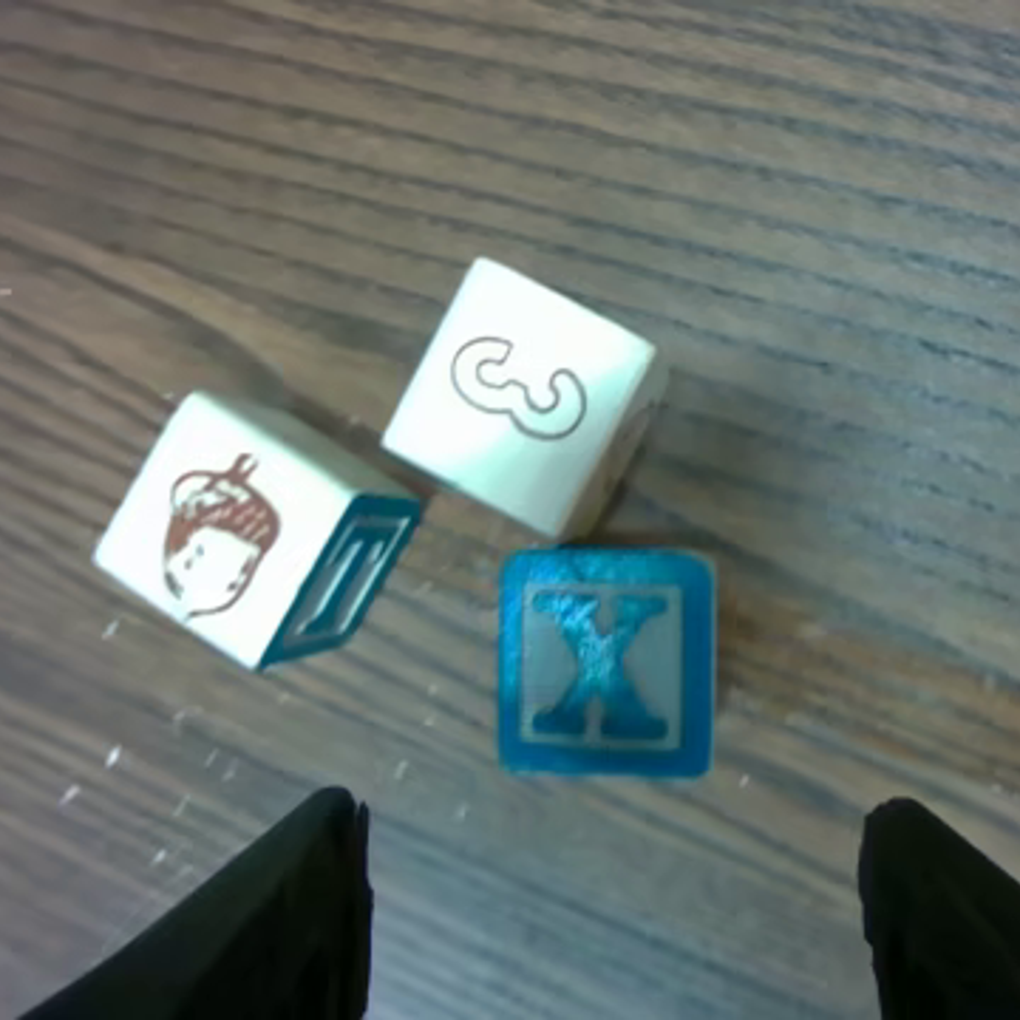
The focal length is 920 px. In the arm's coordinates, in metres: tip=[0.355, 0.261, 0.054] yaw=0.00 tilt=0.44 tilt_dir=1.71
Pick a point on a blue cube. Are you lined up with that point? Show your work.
Blue cube: at (604, 692)
Spot straight below the gripper: (651, 767)
Offset right in the picture ~ -0.007 m
Offset up in the picture ~ 0.010 m
Picture right, in the arm's axes = (cos(yaw), sin(yaw)) = (cos(0.00), sin(0.00)) = (1.000, 0.000)
Picture up, in the arm's axes = (-sin(yaw), cos(yaw)) = (0.000, 1.000)
Move = offset right * picture right + offset up * picture up = -0.007 * (1.000, 0.000) + 0.010 * (0.000, 1.000) = (-0.007, 0.010) m
New position = tip + move = (0.355, 0.261) + (-0.007, 0.010) = (0.348, 0.271) m
Distance to move = sqrt((-0.007)**2 + 0.010**2) = 0.012 m
Lined up (within 0.02 m)? 0.012 < 0.02, so yes
